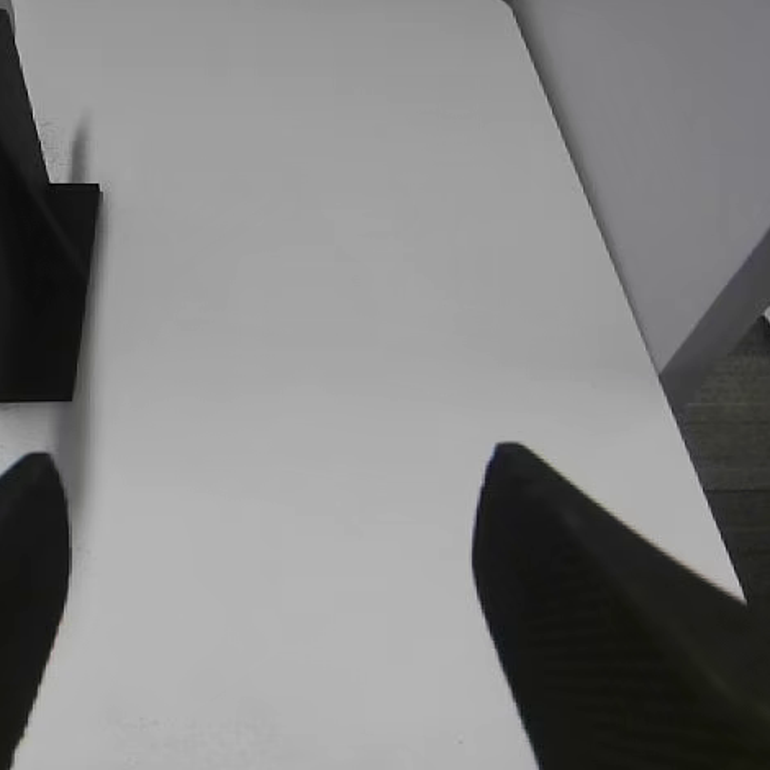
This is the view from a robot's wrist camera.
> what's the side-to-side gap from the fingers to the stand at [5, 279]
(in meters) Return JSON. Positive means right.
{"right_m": -0.130}
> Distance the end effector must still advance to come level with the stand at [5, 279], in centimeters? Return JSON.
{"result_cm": 28.3}
